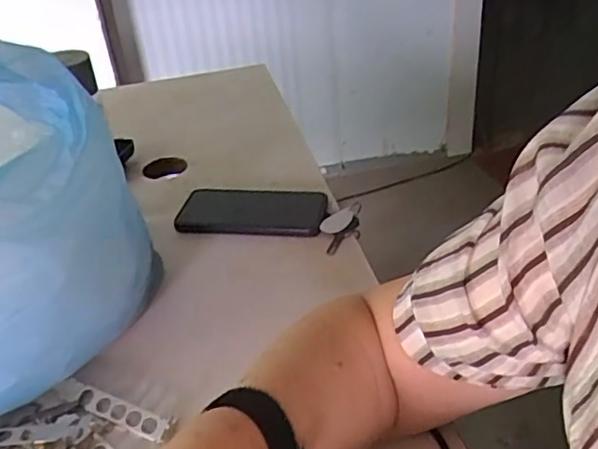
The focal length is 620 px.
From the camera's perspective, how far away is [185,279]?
60.3 centimetres

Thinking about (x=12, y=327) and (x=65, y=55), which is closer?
(x=12, y=327)

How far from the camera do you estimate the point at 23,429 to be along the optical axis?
453mm

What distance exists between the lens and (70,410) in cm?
48.1

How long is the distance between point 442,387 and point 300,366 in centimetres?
9.9

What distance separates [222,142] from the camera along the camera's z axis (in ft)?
2.73

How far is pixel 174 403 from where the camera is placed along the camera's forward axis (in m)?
0.48

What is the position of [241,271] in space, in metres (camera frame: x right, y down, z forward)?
(-0.057, 0.047, 0.614)

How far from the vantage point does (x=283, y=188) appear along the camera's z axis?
2.337 ft

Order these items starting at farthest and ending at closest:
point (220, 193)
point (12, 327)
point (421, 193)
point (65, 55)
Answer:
point (421, 193) > point (220, 193) > point (65, 55) > point (12, 327)

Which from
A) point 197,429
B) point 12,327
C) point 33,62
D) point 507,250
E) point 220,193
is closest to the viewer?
point 197,429

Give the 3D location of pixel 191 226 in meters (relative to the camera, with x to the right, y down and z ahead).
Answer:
(-0.117, 0.003, 0.672)

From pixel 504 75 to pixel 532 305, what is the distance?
5.760ft

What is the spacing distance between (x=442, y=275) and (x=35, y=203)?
264 millimetres

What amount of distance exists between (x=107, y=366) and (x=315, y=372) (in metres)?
0.24

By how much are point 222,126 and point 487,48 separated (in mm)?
1238

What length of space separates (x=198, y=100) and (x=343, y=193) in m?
1.04

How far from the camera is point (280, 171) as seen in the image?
0.74m

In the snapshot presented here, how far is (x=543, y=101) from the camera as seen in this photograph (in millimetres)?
2016

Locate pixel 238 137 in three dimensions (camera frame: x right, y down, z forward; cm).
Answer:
(-8.2, -11.9, 84.6)

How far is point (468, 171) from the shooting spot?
1972 mm

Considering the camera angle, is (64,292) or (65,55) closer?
(64,292)

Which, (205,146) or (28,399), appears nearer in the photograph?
(28,399)
